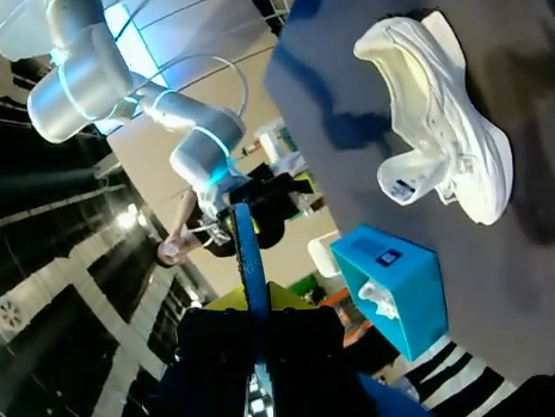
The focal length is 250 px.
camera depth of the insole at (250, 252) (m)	0.10
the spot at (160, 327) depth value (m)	5.50
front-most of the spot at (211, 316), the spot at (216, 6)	spot at (211, 316)
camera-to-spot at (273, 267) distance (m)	2.70
